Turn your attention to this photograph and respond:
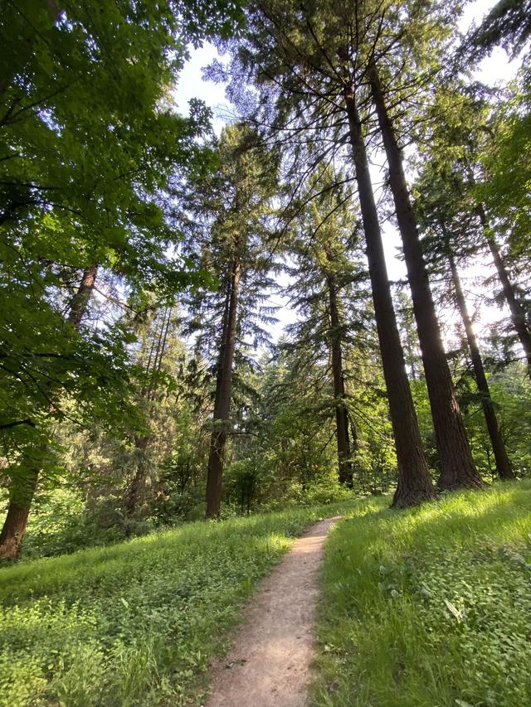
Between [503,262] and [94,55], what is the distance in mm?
14470

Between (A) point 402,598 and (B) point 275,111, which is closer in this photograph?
(A) point 402,598

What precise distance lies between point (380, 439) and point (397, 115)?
1166cm

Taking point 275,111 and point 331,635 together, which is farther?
point 275,111

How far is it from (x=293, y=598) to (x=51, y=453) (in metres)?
4.00

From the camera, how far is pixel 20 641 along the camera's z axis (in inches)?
128

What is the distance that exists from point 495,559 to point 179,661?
10.2ft

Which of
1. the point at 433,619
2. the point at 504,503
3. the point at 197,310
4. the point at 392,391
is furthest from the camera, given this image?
the point at 197,310

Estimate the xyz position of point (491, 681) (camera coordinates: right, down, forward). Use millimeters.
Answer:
(1284, 1866, 1822)

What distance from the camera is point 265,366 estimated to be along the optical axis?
91.7 feet

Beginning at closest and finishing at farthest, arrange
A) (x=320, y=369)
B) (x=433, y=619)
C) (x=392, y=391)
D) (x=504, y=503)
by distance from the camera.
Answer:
(x=433, y=619) → (x=504, y=503) → (x=392, y=391) → (x=320, y=369)

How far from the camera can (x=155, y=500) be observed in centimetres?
1577

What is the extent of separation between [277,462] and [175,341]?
910cm

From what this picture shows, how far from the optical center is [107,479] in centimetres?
517

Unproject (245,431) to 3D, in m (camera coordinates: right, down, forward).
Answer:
(-0.76, 2.92, 12.01)

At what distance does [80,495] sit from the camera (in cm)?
1366

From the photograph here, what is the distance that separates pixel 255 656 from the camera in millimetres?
2928

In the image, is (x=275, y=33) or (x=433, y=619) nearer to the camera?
(x=433, y=619)

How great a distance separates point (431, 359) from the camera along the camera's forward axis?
7.63 metres

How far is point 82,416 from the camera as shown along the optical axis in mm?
4293

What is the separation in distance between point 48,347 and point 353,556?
15.3 ft

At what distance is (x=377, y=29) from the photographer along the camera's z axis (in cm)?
814

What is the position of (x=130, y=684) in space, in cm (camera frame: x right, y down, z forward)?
(-104, 256, 248)
